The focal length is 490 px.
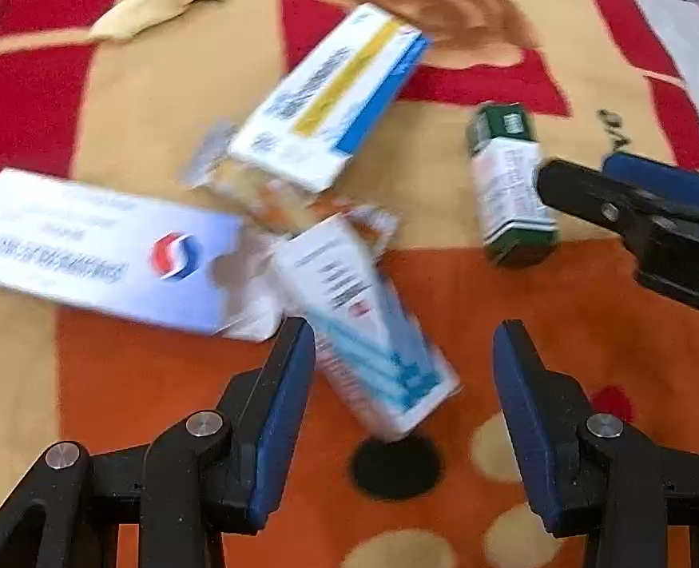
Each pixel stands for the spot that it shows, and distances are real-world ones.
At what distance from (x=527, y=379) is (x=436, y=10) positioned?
0.25 m

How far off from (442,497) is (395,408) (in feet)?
0.17

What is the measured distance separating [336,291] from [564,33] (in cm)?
25.8

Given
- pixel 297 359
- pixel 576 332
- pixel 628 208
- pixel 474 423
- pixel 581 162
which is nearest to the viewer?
pixel 297 359

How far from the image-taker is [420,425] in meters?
0.18

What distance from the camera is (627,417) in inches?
7.67

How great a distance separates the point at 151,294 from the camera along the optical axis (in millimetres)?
163

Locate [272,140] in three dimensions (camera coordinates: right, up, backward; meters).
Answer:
(-0.029, 0.051, -0.171)

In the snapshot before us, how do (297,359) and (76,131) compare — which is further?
(76,131)

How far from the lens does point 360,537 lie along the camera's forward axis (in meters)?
0.16

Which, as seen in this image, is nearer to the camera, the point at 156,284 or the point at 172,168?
the point at 156,284

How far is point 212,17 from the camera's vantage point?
0.23m

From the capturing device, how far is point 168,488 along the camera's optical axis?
69mm

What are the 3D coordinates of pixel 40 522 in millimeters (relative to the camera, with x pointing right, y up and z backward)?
(-52, -41, -63)

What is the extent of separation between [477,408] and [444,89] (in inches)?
6.36

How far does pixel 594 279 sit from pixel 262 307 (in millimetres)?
154

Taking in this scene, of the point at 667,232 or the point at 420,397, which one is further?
the point at 420,397

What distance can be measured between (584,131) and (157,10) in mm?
250

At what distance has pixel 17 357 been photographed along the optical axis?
162mm

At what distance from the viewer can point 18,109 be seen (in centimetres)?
19.5

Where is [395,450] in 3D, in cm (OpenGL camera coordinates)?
(1.6, -6.2, -17.6)

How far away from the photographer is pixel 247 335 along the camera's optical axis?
0.18 meters

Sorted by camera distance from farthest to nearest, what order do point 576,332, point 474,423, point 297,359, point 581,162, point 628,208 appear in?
point 581,162
point 576,332
point 474,423
point 628,208
point 297,359
